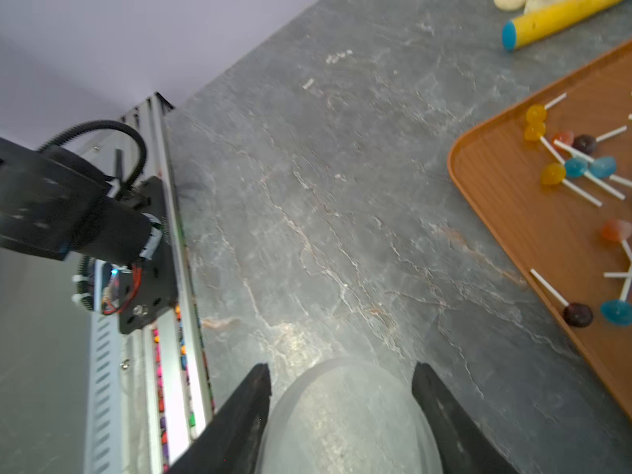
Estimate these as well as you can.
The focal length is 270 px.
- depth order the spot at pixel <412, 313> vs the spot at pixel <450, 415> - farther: spot at pixel <412, 313>
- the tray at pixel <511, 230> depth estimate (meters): 0.193
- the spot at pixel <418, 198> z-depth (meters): 0.236
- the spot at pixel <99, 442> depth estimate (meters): 0.273
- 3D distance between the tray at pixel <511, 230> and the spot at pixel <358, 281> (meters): 0.126
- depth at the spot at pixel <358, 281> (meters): 0.231
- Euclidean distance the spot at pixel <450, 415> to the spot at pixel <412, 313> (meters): 0.143
